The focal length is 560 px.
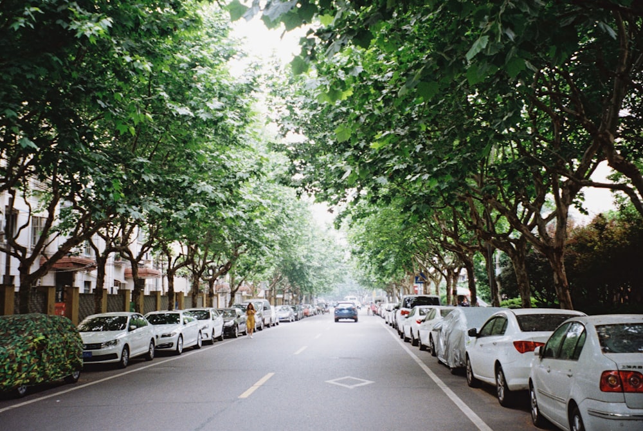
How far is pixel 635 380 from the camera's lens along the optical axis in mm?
5211

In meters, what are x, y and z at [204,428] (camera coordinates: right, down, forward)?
(-1.52, 2.77, 7.34)

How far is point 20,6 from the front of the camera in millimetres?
8820

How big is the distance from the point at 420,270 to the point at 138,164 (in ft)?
111

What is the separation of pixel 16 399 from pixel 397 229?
66.9ft

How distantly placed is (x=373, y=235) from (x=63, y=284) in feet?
61.1

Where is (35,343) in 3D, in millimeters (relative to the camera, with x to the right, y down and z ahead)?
(-5387, 2418, 10633)

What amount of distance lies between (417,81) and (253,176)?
12.0 m

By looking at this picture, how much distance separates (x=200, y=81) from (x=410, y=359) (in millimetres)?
9621

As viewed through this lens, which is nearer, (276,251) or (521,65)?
(521,65)

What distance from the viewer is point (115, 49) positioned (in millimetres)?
9883

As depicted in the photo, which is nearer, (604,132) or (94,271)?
(604,132)

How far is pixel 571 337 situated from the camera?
651cm

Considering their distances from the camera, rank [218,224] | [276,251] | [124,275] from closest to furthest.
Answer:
[218,224] < [276,251] < [124,275]

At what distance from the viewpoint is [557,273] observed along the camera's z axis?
14523mm

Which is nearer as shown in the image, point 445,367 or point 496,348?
point 496,348

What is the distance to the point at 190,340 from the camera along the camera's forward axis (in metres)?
20.7

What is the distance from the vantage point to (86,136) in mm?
11008

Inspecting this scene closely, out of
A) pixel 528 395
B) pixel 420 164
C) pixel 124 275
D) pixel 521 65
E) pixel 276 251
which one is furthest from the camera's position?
pixel 124 275

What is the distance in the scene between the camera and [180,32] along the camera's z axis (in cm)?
1235

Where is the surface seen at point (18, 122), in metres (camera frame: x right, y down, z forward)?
(-5.21, -1.60, 9.70)

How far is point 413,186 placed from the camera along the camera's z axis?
14359mm

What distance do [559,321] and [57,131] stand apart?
966cm
